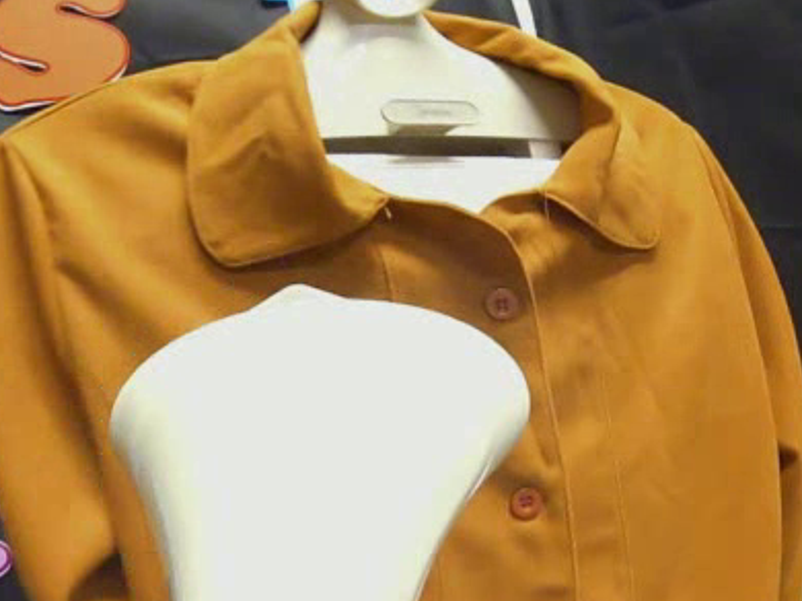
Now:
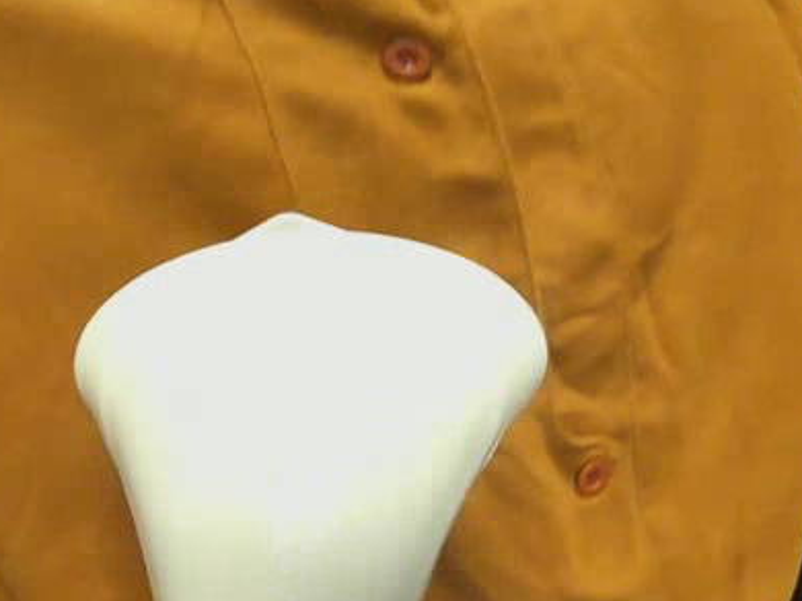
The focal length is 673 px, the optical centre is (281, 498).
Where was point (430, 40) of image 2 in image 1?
[542, 484]
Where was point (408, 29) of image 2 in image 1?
[530, 479]
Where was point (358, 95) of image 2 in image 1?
[494, 529]
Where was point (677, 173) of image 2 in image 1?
[674, 553]
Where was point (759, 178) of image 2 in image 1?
[729, 541]
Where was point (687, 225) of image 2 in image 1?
[676, 587]
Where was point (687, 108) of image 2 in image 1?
[689, 503]
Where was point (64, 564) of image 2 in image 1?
out of view
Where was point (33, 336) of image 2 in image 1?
out of view
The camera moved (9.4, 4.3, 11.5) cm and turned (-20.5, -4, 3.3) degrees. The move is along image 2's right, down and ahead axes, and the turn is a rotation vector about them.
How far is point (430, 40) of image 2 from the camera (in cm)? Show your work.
In image 1: (542, 484)
Lens distortion: too large to triangulate
Depth ≈ 15.6 cm
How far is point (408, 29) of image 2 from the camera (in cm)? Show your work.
In image 1: (530, 479)
Lens distortion: too large to triangulate
Depth ≈ 15.4 cm
